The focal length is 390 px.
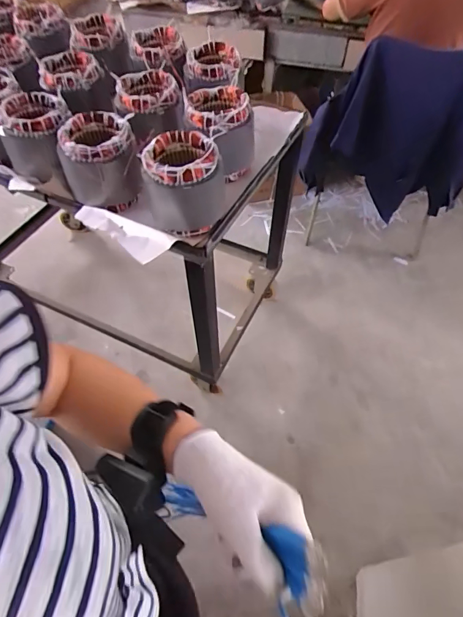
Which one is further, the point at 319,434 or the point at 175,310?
the point at 175,310

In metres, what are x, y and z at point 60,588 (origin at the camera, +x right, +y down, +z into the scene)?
(-0.101, 0.166, 0.231)

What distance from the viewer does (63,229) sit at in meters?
1.98

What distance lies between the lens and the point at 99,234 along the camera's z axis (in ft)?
6.39

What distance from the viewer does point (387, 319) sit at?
1783 millimetres

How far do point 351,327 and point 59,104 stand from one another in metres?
1.33

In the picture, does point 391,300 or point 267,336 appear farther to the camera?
point 391,300

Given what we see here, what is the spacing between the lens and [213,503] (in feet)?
0.96

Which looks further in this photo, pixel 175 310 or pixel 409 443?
pixel 175 310

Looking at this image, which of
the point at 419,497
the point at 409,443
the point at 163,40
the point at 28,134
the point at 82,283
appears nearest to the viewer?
the point at 28,134

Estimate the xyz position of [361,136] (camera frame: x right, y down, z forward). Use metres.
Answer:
(0.519, -0.688, 1.559)

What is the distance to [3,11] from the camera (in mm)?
1108

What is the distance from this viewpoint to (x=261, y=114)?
1.13m

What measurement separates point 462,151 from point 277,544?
5.427 feet

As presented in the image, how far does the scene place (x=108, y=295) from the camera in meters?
2.01

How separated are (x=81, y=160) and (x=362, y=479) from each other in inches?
50.00

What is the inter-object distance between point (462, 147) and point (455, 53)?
0.34 m

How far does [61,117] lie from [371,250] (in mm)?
1620

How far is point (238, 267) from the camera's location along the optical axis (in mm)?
1700

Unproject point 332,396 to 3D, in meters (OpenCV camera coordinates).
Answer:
(0.386, 0.335, 1.488)

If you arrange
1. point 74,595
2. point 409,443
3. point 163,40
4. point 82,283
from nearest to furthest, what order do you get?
point 74,595 → point 163,40 → point 409,443 → point 82,283

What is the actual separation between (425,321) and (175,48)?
150.1 cm

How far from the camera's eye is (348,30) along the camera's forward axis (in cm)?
176.9
